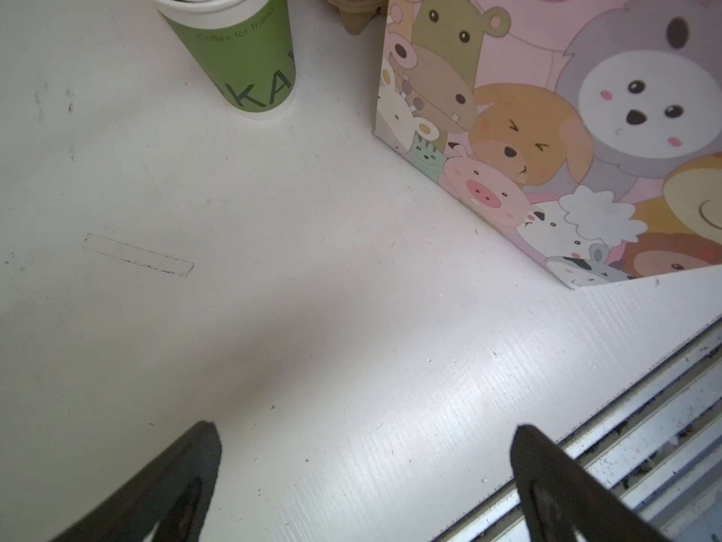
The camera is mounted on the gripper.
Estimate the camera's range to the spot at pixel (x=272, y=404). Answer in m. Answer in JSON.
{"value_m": 0.231}
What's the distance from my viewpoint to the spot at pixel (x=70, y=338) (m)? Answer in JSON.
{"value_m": 0.237}
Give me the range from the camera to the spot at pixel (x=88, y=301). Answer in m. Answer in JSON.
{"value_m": 0.241}
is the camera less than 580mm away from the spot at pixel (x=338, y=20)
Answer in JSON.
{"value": true}
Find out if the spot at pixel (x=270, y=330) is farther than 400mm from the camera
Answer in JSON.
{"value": false}
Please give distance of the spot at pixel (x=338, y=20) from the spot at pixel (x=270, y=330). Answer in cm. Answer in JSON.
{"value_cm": 27.1}
